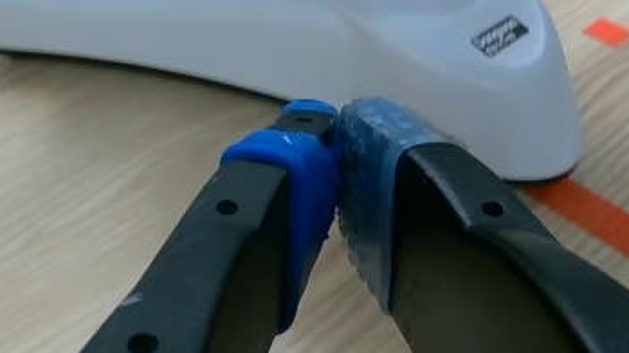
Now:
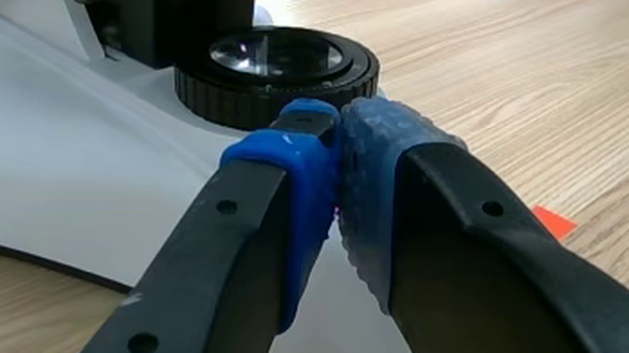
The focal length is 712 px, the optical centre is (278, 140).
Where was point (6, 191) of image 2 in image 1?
[177, 29]
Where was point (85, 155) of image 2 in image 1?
out of view
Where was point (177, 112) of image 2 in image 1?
out of view
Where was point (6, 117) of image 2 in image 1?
out of view
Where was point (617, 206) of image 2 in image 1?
out of view
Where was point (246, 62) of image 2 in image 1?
out of view
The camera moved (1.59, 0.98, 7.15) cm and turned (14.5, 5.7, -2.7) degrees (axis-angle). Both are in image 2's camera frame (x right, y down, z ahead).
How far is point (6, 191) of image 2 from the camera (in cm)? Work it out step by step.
In image 1: (177, 29)
Lens distortion: small
Corrected for the turn = (177, 29) rotated by (-14.5, -5.7, 2.7) degrees = (105, 204)
Parallax in x = 105 - 6 = 99 px
Pixels from centre = 105 - 278 = -173 px
Depth = (focal length * move right - pixels from centre * move ahead) / parallax = (712 * 1.59 - (-173) * 7.15) / 99 = (1132.08 - (-1236.95)) / 99 = 2369.03 / 99 = 23.9 cm
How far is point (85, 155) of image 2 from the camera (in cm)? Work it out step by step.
In image 1: out of view, so can't triangulate
Depth by eye ~ 22.3 cm
